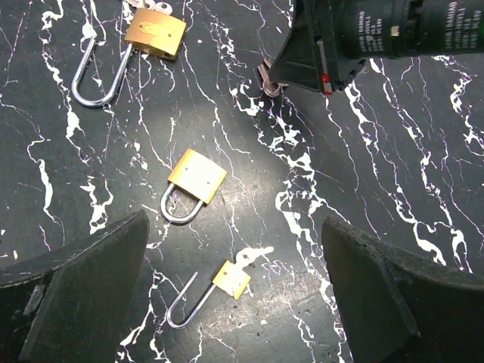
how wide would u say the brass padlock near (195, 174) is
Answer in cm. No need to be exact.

about 5 cm

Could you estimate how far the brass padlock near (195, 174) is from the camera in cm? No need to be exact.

about 29 cm

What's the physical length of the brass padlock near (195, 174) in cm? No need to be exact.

about 7 cm

